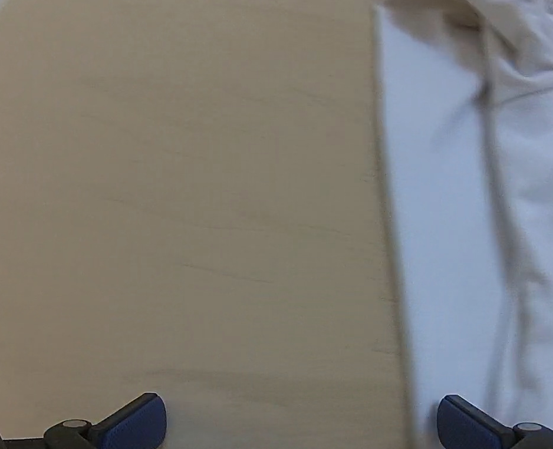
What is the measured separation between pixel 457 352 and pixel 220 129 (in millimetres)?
158

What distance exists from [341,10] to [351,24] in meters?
0.018

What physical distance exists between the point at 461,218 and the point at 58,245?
19.1 centimetres

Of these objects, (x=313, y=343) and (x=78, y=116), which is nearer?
(x=313, y=343)

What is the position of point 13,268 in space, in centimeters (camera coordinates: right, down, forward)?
(-13.1, 1.6, 19.3)

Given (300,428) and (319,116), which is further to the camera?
(319,116)

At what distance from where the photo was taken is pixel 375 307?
0.178m

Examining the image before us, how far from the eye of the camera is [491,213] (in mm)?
194

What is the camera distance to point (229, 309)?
179 mm

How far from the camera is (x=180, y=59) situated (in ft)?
0.858

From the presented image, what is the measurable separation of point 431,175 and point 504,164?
41 mm

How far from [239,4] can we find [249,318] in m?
0.227

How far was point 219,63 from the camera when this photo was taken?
0.846ft

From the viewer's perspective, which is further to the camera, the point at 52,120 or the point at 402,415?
the point at 52,120

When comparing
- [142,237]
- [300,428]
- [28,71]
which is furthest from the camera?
[28,71]

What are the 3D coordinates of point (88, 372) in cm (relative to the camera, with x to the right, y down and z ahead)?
(-8.0, 5.9, 16.7)

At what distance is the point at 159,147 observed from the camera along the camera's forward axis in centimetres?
22.5

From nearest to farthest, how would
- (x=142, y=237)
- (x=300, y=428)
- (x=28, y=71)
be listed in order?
(x=300, y=428) < (x=142, y=237) < (x=28, y=71)

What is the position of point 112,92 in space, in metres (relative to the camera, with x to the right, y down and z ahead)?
(-0.099, -0.083, 0.250)

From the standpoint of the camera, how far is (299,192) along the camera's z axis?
0.680ft

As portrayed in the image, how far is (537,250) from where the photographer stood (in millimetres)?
180

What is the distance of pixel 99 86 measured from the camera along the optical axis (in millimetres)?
254

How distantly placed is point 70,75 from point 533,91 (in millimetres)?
282
